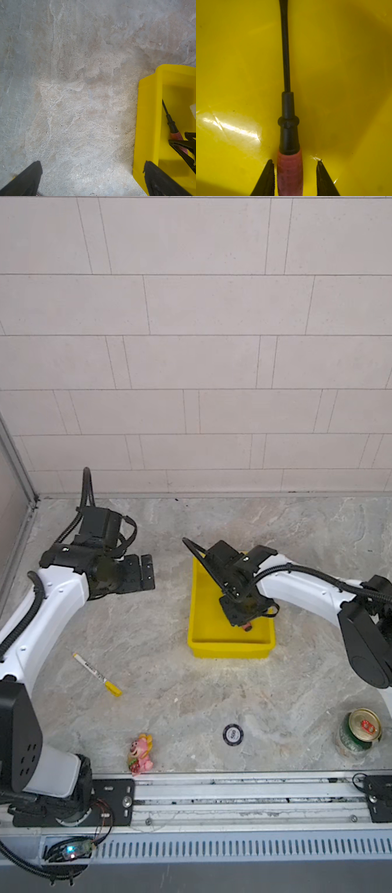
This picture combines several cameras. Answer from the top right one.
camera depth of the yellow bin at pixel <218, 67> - 8.2 centimeters
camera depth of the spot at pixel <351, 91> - 8.8 centimeters
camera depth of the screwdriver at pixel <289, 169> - 7.9 centimeters
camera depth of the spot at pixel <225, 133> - 9.3 centimeters
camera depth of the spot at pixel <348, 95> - 8.9 centimeters
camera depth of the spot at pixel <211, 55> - 8.0 centimeters
